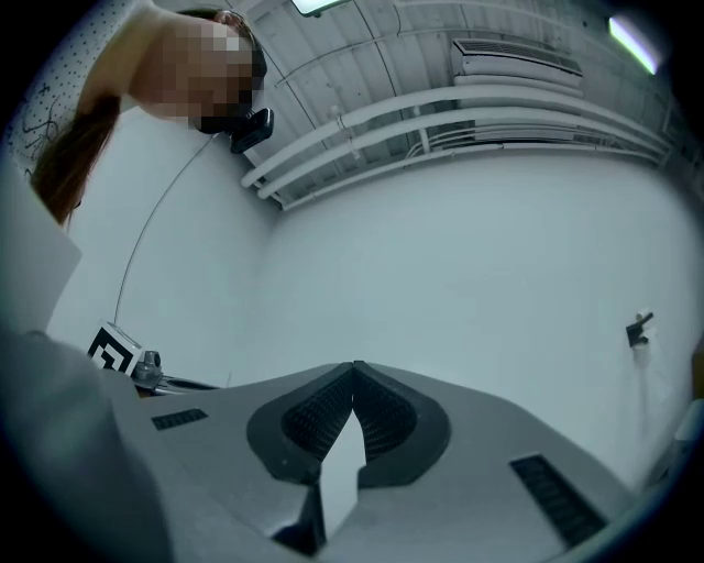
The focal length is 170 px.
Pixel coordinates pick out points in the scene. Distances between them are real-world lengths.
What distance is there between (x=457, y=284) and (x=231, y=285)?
1.325 meters

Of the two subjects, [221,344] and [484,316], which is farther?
[221,344]

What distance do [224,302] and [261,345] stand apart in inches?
15.06

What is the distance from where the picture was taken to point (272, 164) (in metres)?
1.036

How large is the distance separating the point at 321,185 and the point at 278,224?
1.973 feet

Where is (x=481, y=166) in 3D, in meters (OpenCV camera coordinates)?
(0.910, -0.816, 0.862)

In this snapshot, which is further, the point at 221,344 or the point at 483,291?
the point at 221,344

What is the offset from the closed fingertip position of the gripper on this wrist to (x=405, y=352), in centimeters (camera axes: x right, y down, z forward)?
(20.7, 22.0, 48.6)

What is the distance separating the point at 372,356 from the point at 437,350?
25.3cm

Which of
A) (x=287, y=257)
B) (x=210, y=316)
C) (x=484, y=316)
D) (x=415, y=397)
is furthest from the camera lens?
(x=287, y=257)

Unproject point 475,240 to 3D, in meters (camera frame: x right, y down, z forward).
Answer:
(0.583, -0.195, 0.673)

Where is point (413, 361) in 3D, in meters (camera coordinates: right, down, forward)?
(0.224, 0.299, 0.566)

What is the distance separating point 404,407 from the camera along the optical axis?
0.061m

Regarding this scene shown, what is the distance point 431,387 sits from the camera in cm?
7.0

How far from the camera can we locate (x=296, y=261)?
1.091 meters

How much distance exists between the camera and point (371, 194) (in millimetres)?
1128

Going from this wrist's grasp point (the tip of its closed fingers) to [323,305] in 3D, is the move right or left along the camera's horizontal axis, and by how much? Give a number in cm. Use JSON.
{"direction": "left", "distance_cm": 14.2}

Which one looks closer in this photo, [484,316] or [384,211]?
[484,316]

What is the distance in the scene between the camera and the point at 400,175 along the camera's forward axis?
1.110 meters

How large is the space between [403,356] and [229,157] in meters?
1.915

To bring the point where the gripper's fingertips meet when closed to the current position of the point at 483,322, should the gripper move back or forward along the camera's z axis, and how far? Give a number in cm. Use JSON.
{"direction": "forward", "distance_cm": 41.0}

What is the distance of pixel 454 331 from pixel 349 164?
1640 mm

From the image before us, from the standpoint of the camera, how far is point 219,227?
3.160 feet

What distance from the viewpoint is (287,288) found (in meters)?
1.004

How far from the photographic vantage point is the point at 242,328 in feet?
3.315

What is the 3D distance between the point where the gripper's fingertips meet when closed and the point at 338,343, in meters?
0.651

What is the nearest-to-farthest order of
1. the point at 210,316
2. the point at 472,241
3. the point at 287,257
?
the point at 472,241 < the point at 210,316 < the point at 287,257
